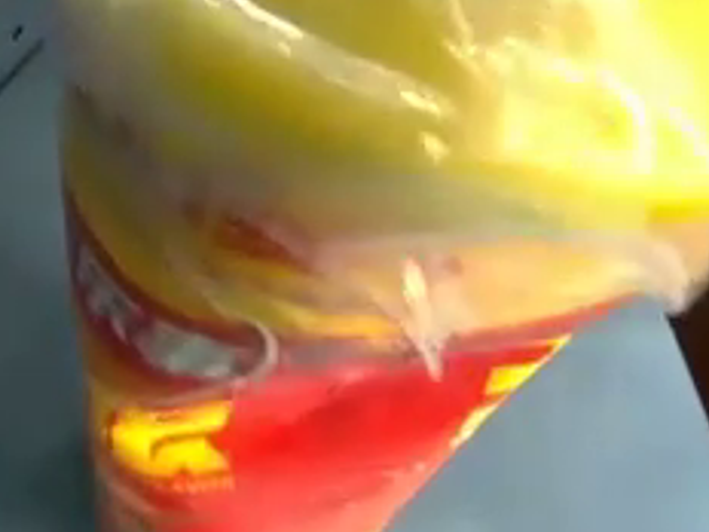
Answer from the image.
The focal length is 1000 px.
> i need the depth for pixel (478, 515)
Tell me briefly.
It's 0.260 meters away.
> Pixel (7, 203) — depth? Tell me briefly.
Looks like 0.272 meters.
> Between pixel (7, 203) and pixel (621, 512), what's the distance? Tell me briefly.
Looks like 0.178 meters.
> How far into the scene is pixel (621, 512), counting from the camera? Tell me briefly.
That's 0.268 meters.
